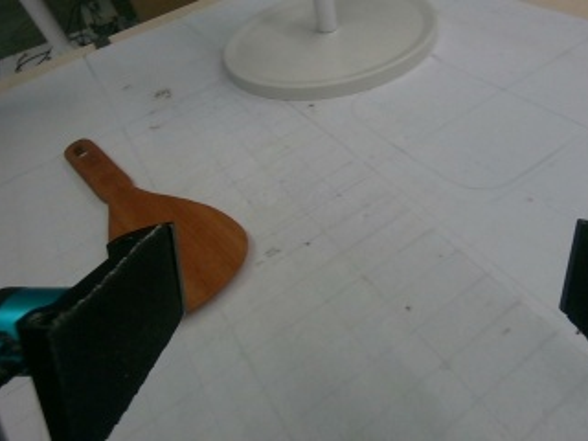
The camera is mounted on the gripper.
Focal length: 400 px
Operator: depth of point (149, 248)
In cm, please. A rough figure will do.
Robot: 8
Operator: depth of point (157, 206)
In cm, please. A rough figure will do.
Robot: 27
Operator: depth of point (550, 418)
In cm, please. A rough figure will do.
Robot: 15
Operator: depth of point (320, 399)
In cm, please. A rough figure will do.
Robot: 17
